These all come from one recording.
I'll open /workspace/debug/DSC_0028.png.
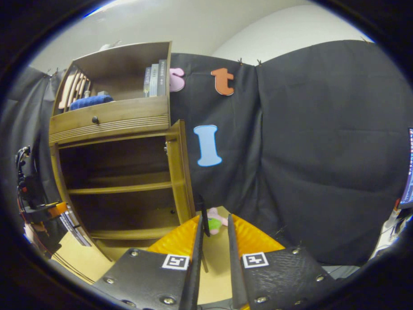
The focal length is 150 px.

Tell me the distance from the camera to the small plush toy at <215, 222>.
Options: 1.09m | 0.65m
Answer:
0.65m
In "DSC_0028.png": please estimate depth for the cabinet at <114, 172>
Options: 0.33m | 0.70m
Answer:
0.70m
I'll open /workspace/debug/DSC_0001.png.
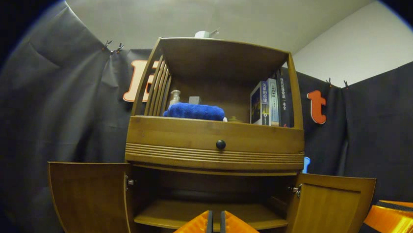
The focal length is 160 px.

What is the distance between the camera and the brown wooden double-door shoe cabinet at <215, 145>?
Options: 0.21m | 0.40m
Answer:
0.40m
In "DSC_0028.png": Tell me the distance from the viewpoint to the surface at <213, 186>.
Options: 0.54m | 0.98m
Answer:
0.98m
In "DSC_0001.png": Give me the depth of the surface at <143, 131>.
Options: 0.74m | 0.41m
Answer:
0.41m
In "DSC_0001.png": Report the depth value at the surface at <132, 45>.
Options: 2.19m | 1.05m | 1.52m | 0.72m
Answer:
1.05m
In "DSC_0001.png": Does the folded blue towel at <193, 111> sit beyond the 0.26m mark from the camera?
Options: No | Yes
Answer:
Yes
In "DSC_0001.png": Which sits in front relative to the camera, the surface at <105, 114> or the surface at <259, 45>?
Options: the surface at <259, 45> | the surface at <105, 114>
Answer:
the surface at <259, 45>
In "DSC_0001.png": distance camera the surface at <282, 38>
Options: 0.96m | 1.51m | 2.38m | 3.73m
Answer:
1.51m
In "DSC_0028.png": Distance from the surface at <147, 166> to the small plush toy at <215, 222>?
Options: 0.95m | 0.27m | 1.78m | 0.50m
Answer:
0.50m
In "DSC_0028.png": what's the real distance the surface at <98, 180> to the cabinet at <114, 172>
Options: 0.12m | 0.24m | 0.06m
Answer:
0.12m
